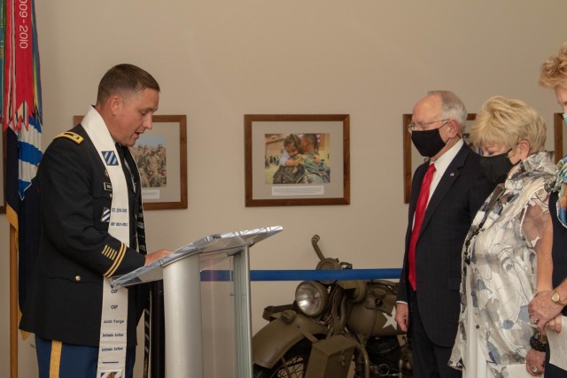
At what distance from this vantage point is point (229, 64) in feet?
17.2

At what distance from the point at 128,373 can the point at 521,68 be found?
396cm

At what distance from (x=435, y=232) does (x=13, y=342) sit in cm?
245

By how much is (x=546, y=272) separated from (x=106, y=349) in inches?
61.9

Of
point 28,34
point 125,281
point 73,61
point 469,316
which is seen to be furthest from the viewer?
point 73,61

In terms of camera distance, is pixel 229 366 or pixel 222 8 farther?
pixel 222 8

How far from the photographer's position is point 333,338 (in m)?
4.46

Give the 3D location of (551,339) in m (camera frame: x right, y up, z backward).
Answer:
(0.80, -0.45, -2.28)

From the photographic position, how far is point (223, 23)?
17.2 ft

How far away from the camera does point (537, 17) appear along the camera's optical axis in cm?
570

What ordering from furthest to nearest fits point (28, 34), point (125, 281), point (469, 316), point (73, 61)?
point (73, 61)
point (28, 34)
point (469, 316)
point (125, 281)

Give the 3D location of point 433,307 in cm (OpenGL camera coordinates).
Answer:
(64, -51, -323)

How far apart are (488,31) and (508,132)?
296 centimetres

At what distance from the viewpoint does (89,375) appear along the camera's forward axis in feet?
9.05

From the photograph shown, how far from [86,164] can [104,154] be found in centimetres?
12

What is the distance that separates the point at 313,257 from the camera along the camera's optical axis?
5402 mm

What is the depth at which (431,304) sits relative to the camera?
3.24 m

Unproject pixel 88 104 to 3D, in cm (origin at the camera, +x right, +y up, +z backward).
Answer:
(-131, 56, -507)

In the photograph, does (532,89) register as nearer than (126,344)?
No

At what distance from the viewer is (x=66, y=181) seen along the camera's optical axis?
2.68 meters

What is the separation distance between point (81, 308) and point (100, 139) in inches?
24.8

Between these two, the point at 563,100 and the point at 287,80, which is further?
the point at 287,80

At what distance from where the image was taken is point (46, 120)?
16.5 ft
